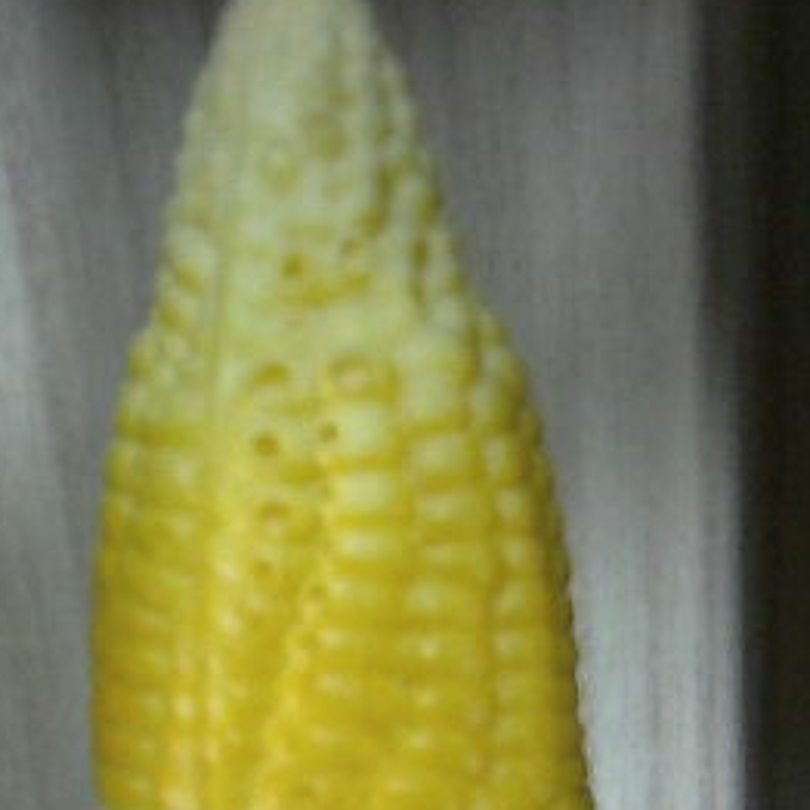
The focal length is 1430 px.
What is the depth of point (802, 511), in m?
0.19
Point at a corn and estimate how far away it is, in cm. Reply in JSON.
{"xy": [353, 758], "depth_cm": 11.6}
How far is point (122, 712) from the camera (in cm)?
12.3
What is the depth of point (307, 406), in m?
0.11
